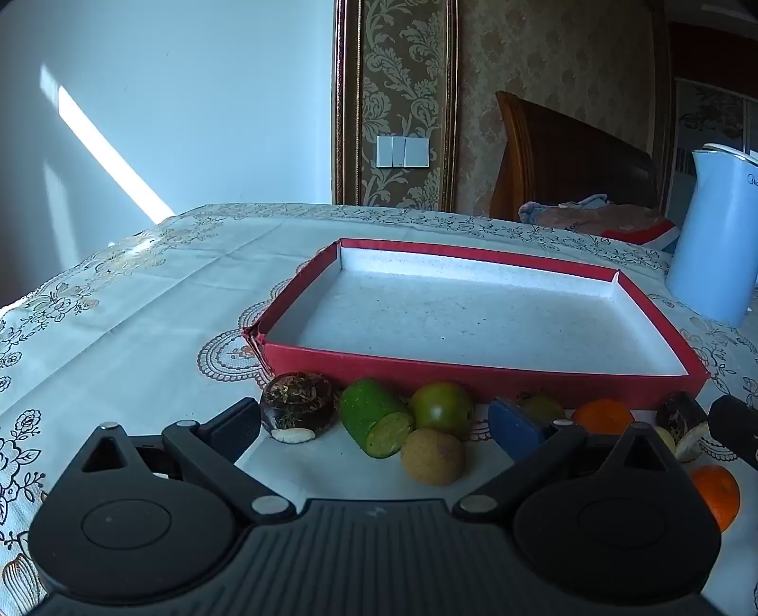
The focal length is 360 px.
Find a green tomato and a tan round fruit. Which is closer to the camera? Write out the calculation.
Green tomato: at (442, 409), depth ≈ 17.1 cm
Tan round fruit: at (431, 456), depth ≈ 14.9 cm
Comparison: 14.9 < 17.1
Answer: tan round fruit
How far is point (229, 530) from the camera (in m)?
0.050
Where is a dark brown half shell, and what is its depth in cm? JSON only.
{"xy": [298, 413], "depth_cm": 17.3}
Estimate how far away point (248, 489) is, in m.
0.065
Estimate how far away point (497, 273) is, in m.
0.350
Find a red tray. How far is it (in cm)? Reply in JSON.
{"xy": [473, 375], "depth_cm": 18.6}
